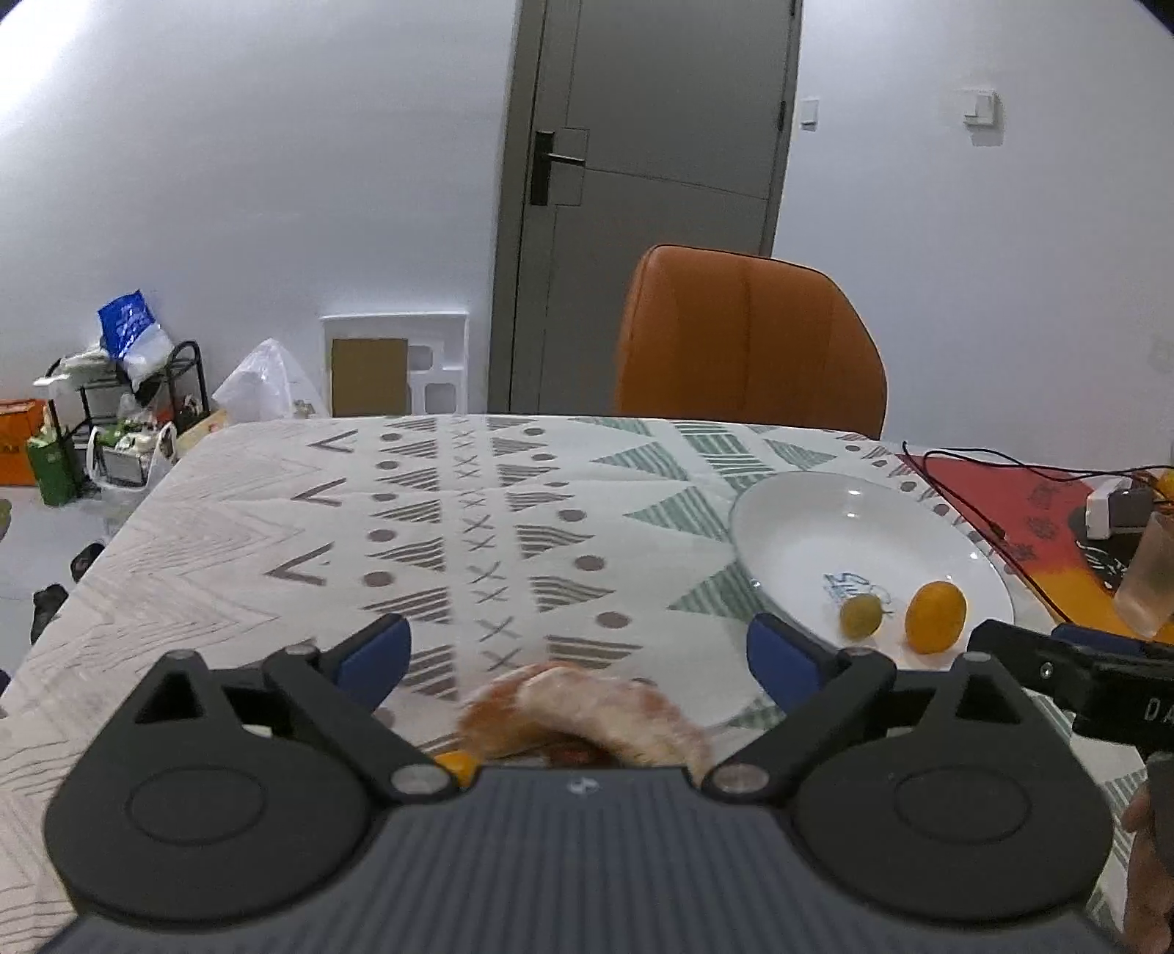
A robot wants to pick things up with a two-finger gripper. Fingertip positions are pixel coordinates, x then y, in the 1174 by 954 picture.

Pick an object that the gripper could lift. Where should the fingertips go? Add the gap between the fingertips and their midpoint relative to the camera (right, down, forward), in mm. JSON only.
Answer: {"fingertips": [[847, 591], [872, 656]], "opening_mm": 58, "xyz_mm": [162, 77, 285]}

